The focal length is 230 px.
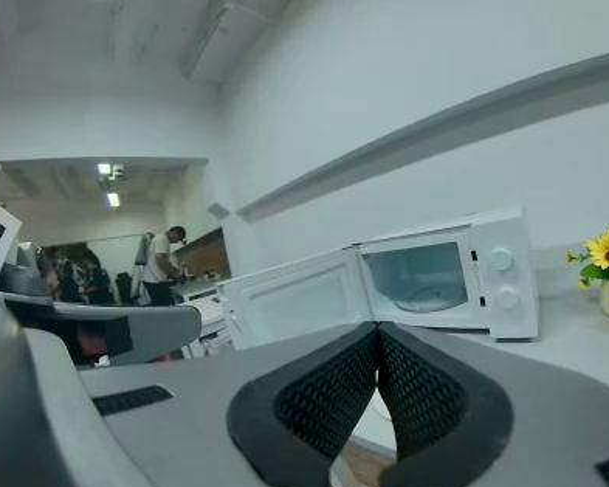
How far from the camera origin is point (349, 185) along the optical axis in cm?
151.7

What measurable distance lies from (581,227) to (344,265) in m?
1.031

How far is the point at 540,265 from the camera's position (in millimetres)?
555

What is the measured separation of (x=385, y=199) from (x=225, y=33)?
2.299m

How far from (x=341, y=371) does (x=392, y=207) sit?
4.342ft

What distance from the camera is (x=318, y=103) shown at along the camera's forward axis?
1407 millimetres

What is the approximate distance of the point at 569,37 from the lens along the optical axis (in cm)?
29.3

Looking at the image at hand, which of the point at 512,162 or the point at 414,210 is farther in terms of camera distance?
the point at 414,210

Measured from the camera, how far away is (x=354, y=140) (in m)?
1.241

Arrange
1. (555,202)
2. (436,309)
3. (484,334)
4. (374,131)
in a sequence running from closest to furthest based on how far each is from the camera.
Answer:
(484,334) → (436,309) → (555,202) → (374,131)

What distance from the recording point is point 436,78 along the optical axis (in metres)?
0.790

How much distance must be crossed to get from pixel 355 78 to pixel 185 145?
2056 mm

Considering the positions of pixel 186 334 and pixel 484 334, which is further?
pixel 484 334

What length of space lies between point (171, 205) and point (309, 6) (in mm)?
4950

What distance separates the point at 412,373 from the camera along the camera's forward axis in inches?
3.21

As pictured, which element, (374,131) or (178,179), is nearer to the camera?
(374,131)

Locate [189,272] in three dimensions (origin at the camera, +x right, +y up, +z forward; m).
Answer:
(-2.307, -0.601, 4.842)

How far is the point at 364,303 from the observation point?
649 millimetres

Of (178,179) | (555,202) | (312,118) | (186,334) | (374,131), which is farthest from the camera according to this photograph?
(178,179)

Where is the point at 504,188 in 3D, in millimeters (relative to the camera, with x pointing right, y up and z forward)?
(895, 229, 785)

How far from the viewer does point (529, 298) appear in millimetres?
293

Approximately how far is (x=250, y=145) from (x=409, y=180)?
162.0 centimetres

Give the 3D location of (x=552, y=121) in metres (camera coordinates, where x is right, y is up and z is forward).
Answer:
(1.021, 0.497, 0.536)
